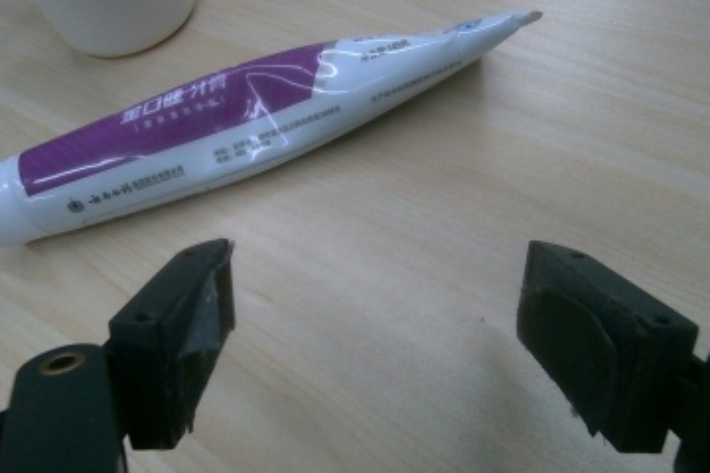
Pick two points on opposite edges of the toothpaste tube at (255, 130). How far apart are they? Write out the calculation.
Real size ≈ 3.6 cm
Edges: (232, 68), (269, 168)
Size in pixels = sqrt((269 - 232)^2 + (168 - 68)^2) = 107 px
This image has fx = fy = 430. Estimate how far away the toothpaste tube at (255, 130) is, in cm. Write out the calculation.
Depth = focal length * real size / size in pixels = 430 * 3.6 / 107 = 14.5 cm
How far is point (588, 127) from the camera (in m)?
0.152
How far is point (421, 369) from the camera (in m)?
0.120
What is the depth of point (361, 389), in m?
0.119
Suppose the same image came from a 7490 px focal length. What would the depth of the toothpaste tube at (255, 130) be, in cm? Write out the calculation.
Depth = focal length * real size / size in pixels = 7490 * 3.6 / 107 = 252.0 cm
